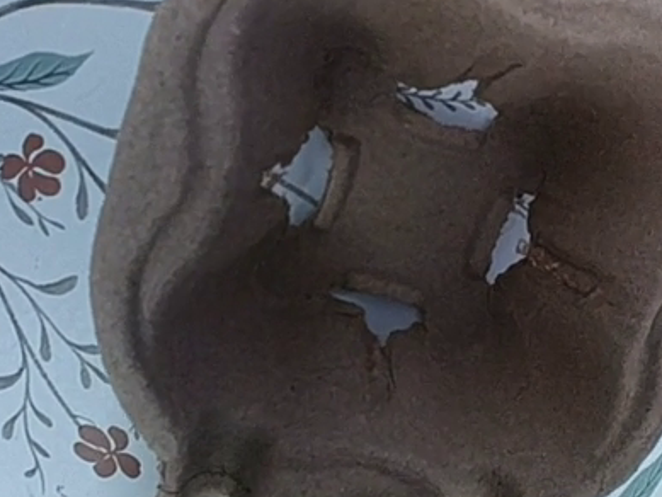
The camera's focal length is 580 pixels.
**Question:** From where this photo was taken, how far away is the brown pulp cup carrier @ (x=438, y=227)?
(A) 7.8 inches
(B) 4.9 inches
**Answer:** B

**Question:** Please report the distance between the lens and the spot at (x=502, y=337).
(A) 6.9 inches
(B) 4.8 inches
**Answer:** B

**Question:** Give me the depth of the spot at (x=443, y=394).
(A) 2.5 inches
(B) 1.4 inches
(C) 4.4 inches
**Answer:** C

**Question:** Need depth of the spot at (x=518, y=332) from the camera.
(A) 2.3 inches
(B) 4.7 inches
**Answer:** B

